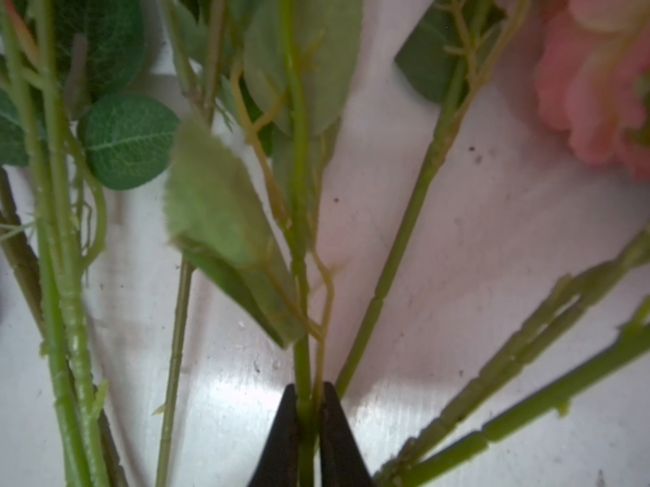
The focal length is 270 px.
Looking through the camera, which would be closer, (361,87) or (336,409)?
(336,409)

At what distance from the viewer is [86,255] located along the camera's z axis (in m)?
0.09

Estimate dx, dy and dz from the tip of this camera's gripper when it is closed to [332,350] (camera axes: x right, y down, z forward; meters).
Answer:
(0.011, -0.010, 0.017)

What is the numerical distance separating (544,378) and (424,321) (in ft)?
0.16

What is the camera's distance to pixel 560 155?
104 millimetres

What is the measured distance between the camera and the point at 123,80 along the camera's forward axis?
9.0 centimetres

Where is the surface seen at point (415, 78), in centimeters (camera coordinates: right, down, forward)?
(3.2, -5.6, 10.0)

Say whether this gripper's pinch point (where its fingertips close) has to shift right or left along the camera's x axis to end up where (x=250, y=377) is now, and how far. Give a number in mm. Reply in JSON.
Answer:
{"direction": "left", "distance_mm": 23}

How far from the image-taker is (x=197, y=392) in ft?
0.37

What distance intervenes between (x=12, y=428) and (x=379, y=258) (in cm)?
18.5

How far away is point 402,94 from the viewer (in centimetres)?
10.3

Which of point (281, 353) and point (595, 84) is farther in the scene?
point (281, 353)

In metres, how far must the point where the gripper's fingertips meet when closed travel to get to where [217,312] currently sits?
0.05

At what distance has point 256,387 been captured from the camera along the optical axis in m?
0.11

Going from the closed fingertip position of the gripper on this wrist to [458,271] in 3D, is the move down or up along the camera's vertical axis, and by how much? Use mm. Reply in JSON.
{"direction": "up", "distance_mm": 40}

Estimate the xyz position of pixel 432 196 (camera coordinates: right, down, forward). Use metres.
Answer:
(0.040, -0.017, 0.106)

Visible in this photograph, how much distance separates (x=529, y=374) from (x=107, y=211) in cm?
18.0

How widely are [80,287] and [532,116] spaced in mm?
172

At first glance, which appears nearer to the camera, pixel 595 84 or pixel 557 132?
pixel 595 84

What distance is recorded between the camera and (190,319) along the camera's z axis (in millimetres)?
111

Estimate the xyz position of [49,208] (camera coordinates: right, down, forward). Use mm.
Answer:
(-92, -11, 83)

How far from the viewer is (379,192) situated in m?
0.11

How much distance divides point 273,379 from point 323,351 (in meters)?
0.03

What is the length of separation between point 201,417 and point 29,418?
0.08 meters

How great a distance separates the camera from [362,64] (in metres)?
0.10
